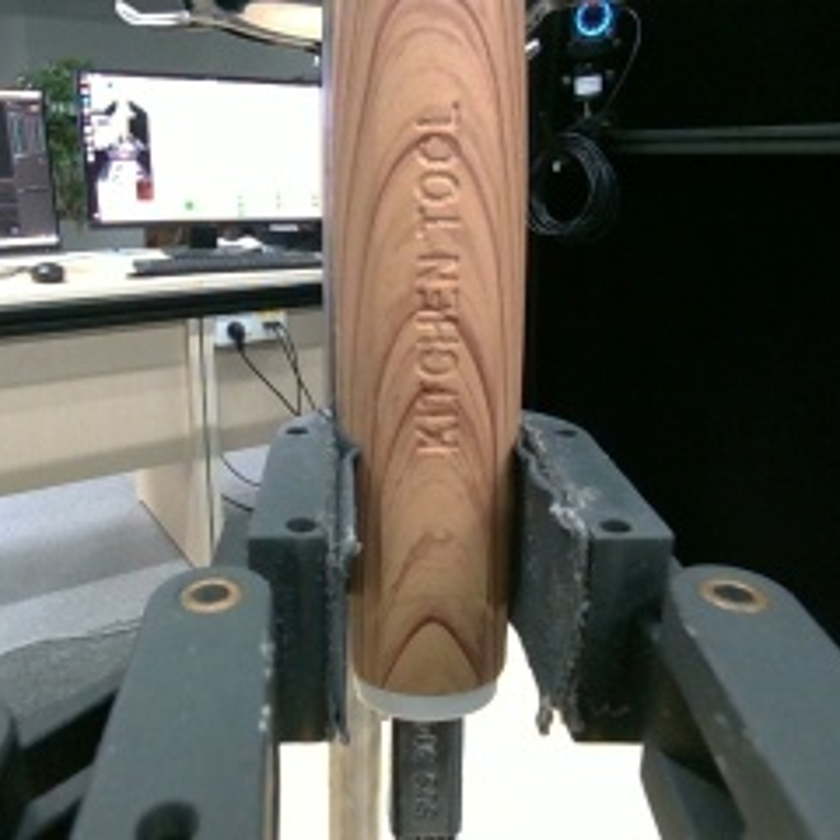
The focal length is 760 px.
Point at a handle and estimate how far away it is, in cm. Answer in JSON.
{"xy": [428, 334], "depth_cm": 9.5}
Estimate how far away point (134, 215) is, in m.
1.913
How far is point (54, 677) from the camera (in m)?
1.563
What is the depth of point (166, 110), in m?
1.873
